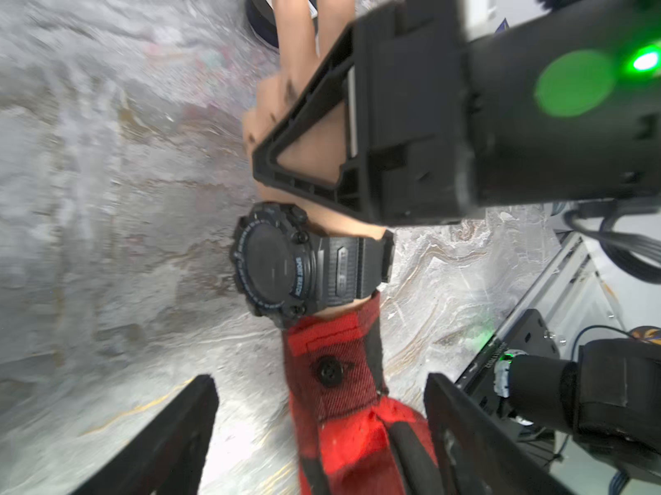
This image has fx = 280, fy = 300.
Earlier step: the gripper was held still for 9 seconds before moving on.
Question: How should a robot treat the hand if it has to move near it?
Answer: Move slowly and avoid bumping or pinching the hand, since it belongs to a person.

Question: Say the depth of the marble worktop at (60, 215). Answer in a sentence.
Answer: The range from the camera to the marble worktop at (60, 215) is 174 mm.

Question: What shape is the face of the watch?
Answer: The watch face is round.

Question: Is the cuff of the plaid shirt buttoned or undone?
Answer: Buttoned

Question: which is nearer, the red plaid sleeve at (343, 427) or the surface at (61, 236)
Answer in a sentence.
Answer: Of the red plaid sleeve at (343, 427) and the surface at (61, 236), the lower depth value goes to the red plaid sleeve at (343, 427).

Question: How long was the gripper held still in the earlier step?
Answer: It was held still for 9 seconds.

